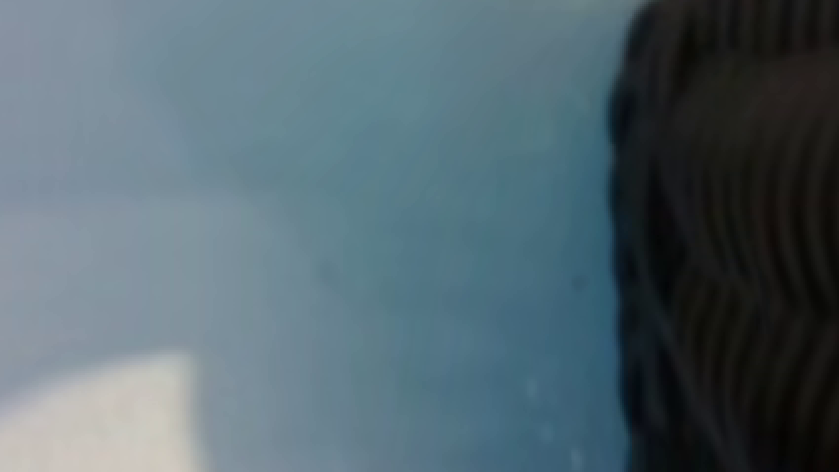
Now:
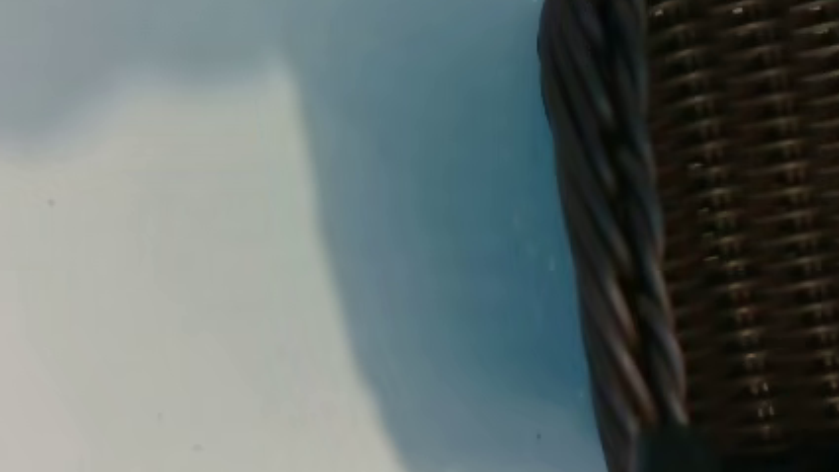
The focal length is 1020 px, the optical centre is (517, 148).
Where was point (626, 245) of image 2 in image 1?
moved
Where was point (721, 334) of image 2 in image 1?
out of view
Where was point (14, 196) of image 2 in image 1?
out of view
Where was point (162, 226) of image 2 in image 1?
out of view
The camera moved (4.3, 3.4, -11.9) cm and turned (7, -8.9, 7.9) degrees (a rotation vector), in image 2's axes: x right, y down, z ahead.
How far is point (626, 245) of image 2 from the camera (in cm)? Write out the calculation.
In image 1: it moved, so can't triangulate
Depth ≈ 11.2 cm
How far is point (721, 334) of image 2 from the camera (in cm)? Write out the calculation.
In image 1: out of view, so can't triangulate
Depth ≈ 16.0 cm
